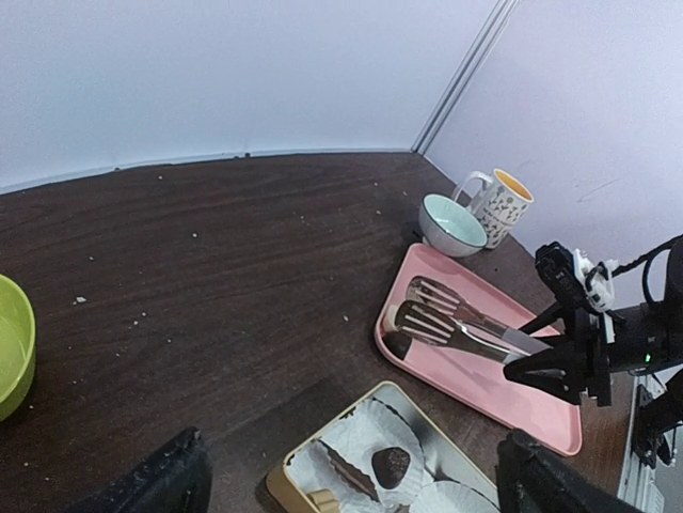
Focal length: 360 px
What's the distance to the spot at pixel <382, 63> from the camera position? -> 57.7 centimetres
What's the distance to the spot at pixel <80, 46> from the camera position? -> 25.0 centimetres
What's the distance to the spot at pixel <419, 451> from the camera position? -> 26.5 centimetres
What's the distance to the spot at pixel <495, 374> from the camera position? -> 39.0 centimetres
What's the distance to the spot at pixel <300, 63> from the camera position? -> 47.3 centimetres
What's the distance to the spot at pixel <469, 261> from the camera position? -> 55.1 centimetres
